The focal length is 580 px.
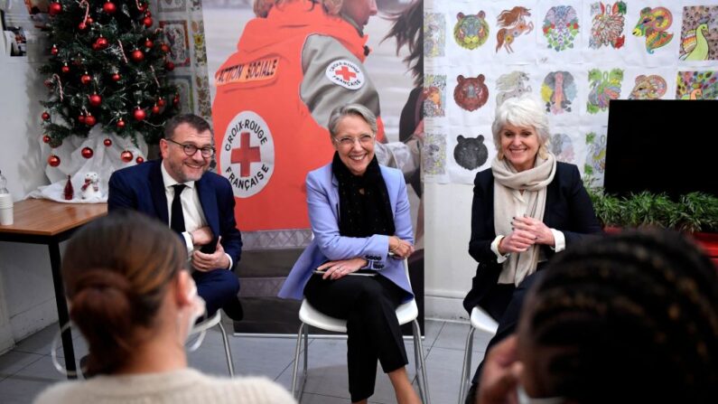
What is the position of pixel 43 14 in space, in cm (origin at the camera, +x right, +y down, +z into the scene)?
(-174, -104, 323)

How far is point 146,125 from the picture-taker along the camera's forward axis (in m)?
3.27

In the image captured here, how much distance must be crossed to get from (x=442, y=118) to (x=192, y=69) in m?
1.54

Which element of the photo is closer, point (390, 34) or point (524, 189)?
point (524, 189)

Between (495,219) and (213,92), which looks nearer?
(495,219)

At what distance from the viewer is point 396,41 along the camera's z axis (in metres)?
2.89

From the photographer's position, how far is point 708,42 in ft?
9.00

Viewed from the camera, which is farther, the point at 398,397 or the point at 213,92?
the point at 213,92

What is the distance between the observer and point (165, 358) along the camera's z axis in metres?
0.98

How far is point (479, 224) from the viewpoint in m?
2.42

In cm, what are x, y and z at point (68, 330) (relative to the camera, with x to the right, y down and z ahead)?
(-131, 58, 263)

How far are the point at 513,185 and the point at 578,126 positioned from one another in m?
0.91

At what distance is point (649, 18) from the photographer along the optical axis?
2.81 metres

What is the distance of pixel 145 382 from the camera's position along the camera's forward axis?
948 mm

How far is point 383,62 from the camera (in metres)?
2.92

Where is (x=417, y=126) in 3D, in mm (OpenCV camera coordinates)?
(299, -382, 2971)

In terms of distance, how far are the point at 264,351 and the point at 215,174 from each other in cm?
109

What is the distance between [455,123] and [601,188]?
0.82 m

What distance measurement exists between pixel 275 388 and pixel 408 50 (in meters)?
2.18

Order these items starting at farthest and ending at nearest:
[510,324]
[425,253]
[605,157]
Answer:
[425,253]
[605,157]
[510,324]

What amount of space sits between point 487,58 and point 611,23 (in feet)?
2.02

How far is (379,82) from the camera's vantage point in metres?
2.95

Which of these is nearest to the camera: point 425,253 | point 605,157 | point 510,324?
point 510,324
